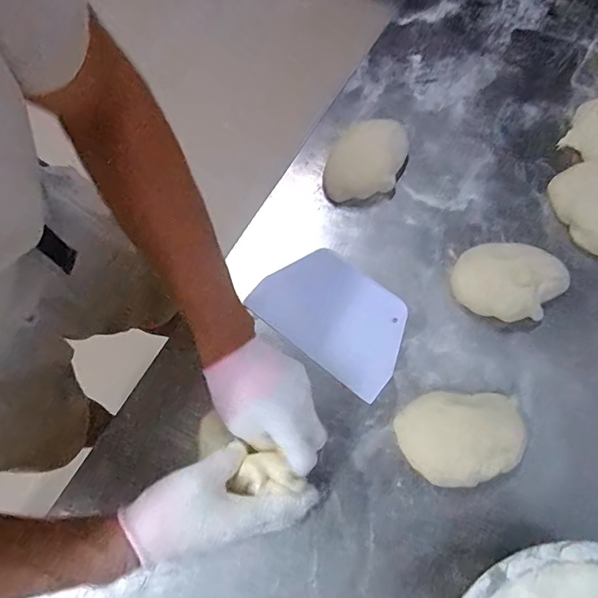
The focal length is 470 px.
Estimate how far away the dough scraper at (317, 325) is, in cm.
56.0
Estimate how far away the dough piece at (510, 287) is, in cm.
55.4
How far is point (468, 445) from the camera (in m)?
0.487
